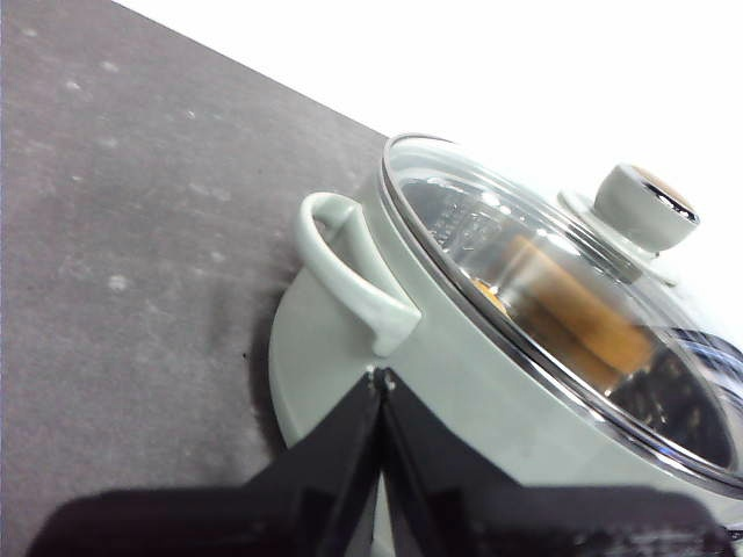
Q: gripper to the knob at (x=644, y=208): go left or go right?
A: Right!
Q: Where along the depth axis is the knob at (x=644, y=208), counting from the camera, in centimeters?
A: 23 centimetres from the camera.
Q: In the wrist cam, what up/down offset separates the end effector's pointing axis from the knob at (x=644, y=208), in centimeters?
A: The knob at (x=644, y=208) is 2 centimetres up.
